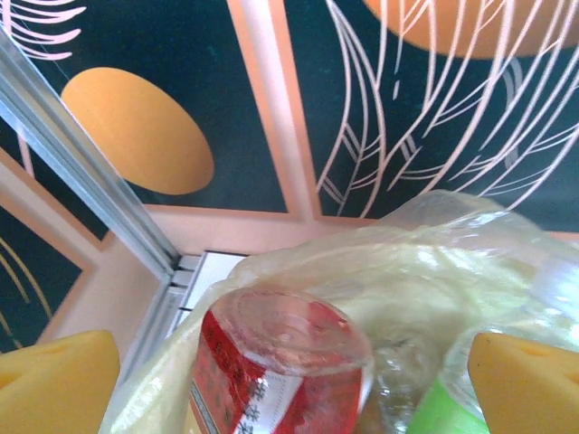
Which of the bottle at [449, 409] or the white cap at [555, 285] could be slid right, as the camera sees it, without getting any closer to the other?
the white cap
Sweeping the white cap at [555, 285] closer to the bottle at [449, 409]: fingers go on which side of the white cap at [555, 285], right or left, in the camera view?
right
